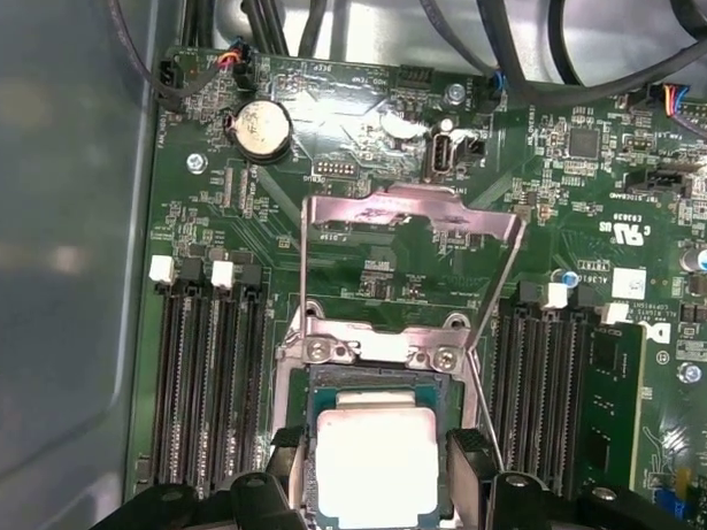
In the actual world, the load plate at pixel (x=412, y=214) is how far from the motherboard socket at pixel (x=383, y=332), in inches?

I'd say 1.8 inches.

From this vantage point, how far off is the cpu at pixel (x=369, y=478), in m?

That's 0.157 meters.

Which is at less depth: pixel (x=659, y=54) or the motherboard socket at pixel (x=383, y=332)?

The motherboard socket at pixel (x=383, y=332) is closer.

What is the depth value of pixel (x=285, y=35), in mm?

Pixel (x=285, y=35) sits about 189 millimeters away.

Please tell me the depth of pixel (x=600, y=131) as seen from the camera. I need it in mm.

Estimated at 177 millimeters.

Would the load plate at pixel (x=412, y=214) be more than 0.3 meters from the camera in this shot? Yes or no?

No

